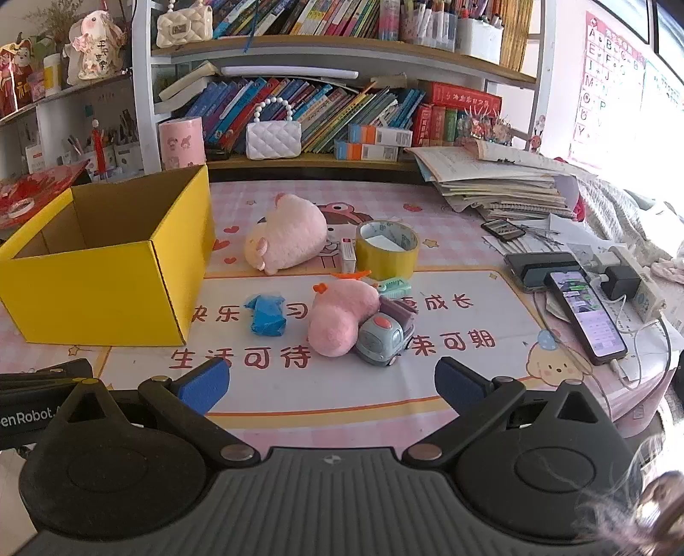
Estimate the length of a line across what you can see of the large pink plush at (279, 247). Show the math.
Actual span ~ 10.5 cm
Opposite edges: (261, 271), (313, 204)
Span in the image = sqrt((313 - 261)**2 + (271 - 204)**2) = 85 px
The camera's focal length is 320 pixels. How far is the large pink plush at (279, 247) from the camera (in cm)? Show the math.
Distance = focal length * actual span / span in the image = 320 * 10.5 / 85 = 39.5 cm
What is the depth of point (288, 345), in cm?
30.3
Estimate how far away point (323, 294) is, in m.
0.29
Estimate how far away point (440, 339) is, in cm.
31.7
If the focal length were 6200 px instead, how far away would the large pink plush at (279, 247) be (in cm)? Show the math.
Distance = focal length * actual span / span in the image = 6200 * 10.5 / 85 = 765.9 cm
